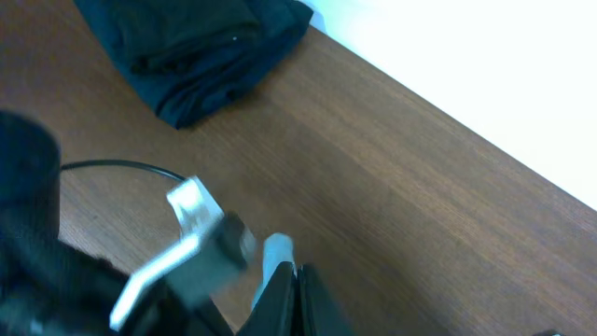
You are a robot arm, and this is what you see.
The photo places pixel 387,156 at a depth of 399 mm.
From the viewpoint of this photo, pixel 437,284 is 336 mm away.
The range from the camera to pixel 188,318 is 174 mm.
